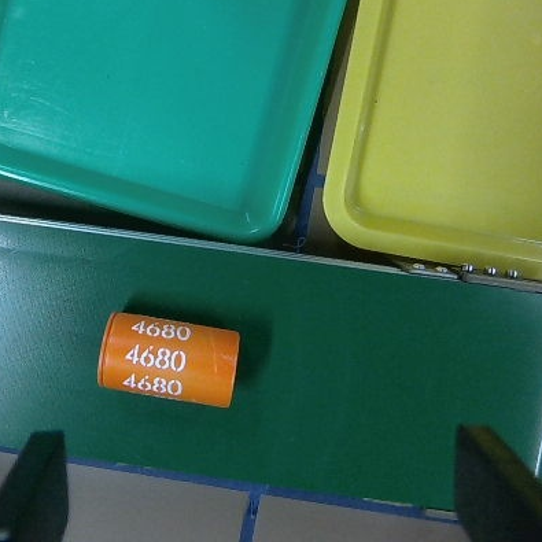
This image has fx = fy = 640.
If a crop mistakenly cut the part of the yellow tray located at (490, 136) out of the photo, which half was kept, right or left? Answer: Left
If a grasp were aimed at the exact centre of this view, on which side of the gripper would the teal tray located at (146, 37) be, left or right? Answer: Left
